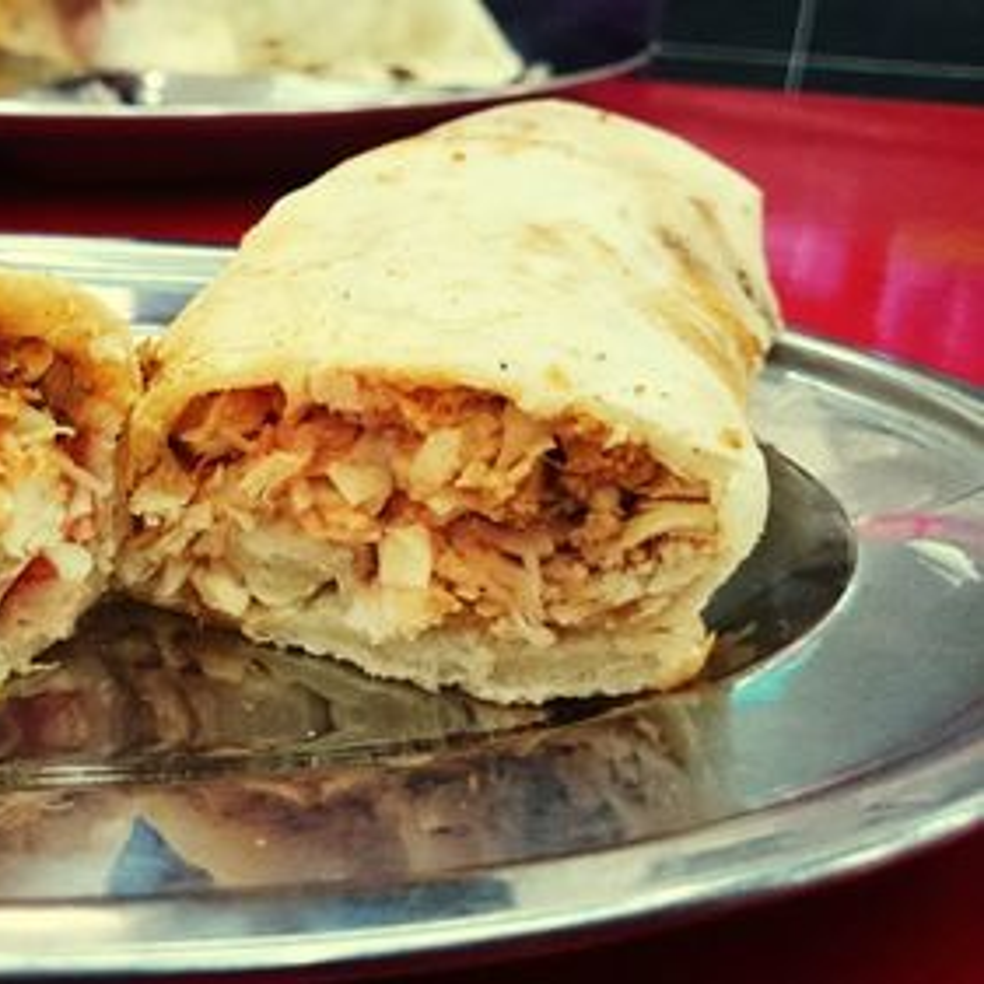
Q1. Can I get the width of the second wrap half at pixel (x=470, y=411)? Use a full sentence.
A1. The second wrap half at pixel (x=470, y=411) is roughly 6.9 cm across.

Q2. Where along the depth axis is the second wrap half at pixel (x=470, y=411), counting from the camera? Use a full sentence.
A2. Judging by eye, the second wrap half at pixel (x=470, y=411) is 37.7 cm from the camera.

